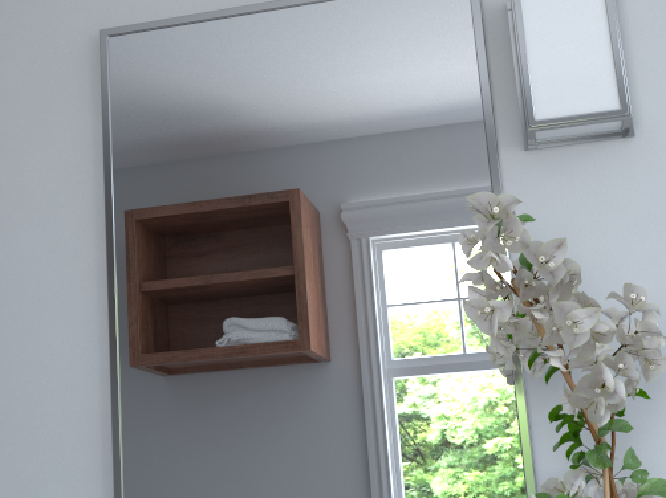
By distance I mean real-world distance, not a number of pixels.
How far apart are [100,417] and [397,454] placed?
526 mm

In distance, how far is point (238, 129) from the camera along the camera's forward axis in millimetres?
2066

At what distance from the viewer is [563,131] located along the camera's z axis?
194cm

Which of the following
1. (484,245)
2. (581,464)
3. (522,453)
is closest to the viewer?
(484,245)

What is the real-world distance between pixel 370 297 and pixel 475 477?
0.33 meters

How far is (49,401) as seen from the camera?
206cm

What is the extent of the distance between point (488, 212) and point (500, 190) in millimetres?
376

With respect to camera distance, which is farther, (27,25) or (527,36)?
(27,25)

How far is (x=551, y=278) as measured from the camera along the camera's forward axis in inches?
62.5

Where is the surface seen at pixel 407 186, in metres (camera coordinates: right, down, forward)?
(0.12, -0.11, 1.99)

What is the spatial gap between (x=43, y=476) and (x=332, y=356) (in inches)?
21.9

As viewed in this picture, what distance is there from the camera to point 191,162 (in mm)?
2071

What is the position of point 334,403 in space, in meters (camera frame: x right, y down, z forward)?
(0.00, 0.25, 1.94)

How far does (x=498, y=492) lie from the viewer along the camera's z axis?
187cm

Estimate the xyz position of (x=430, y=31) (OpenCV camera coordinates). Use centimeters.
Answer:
(17, -38, 204)

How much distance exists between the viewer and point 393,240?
6.48 ft

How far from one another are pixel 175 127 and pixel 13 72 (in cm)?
37

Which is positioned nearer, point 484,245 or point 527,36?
point 484,245

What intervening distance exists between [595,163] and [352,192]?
1.31 ft

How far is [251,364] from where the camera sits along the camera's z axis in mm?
1977

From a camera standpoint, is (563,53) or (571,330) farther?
(563,53)

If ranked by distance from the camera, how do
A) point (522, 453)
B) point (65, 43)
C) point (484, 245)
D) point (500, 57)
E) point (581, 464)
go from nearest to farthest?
point (484, 245) < point (581, 464) < point (522, 453) < point (500, 57) < point (65, 43)

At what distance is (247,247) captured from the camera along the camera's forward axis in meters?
2.02
